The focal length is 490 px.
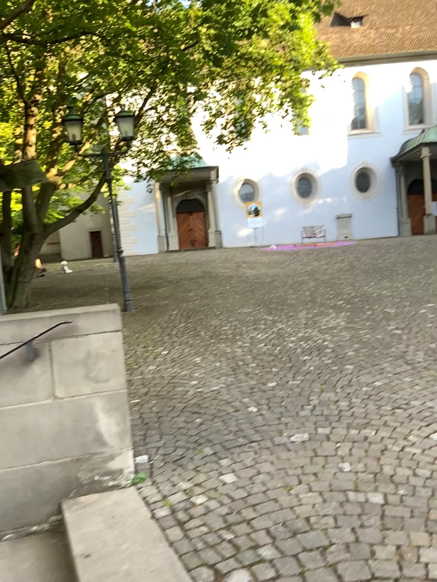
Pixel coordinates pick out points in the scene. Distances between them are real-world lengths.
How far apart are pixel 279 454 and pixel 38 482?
126 centimetres

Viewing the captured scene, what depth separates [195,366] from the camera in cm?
465

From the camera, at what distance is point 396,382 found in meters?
3.67

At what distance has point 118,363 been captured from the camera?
8.32 feet

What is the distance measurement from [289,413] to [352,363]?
49.5 inches

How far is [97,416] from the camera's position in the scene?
98.0 inches

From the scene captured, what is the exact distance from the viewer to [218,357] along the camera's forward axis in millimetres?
4902

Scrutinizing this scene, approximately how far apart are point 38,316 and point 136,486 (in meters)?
1.00

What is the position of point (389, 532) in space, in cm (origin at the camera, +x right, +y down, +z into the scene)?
(67, 97, 190)

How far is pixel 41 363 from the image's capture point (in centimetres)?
244

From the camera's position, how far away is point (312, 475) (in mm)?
2404

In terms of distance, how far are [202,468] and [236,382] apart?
4.94 feet

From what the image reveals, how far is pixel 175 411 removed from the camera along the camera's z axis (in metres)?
3.50

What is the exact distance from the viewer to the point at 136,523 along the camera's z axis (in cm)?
211

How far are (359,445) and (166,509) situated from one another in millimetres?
1128

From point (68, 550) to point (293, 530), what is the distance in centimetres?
98

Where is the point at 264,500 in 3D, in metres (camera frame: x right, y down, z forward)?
(0.21, 0.98, 2.21)

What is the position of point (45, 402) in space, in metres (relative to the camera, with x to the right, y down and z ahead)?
(-0.86, 0.59, 2.44)
